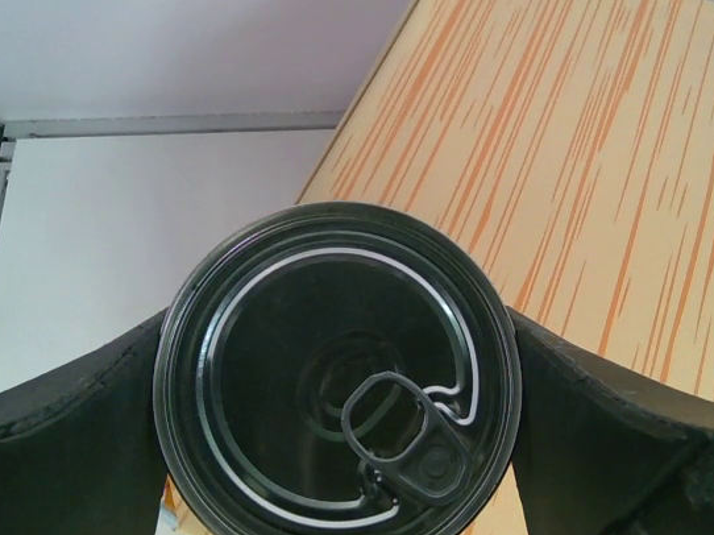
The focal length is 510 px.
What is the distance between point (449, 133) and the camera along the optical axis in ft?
0.939

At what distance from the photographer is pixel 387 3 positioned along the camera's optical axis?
488mm

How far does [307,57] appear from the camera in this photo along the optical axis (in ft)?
1.808

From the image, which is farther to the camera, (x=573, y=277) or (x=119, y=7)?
(x=119, y=7)

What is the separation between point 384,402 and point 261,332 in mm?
32

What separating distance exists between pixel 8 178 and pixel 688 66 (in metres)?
0.680

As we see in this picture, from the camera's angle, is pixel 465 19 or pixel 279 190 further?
pixel 279 190

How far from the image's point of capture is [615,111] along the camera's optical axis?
0.296 meters

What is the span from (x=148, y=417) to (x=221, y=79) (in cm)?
53.8

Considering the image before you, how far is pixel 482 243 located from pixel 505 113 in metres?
0.083

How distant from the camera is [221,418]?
11.2 centimetres

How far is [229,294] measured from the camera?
0.382 feet

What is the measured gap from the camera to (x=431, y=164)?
279 mm

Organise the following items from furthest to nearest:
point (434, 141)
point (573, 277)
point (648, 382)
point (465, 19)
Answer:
point (465, 19), point (434, 141), point (573, 277), point (648, 382)

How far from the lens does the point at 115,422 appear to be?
0.096 m

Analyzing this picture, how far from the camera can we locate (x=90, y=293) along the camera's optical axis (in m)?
0.553

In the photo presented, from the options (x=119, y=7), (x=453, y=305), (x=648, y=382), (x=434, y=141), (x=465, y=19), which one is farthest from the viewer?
(x=119, y=7)

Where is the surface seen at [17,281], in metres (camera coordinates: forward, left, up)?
(0.552, 0.373, -0.015)

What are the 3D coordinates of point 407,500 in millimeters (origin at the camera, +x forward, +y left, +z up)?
(108, -11, -49)

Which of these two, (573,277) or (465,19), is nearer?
(573,277)

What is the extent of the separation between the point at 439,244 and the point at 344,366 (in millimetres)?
36

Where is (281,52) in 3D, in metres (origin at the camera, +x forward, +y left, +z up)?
(0.542, 0.081, 0.231)

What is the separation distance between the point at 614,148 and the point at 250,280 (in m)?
0.250
